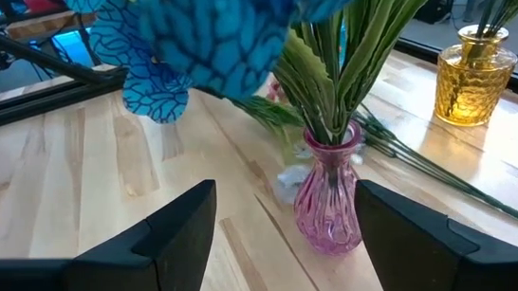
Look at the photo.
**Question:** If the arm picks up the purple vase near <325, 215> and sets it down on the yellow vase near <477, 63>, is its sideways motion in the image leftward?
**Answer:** no

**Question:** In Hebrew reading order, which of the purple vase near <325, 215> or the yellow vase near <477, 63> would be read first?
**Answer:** the yellow vase

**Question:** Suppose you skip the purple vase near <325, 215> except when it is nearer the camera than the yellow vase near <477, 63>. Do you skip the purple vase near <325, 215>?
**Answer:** no

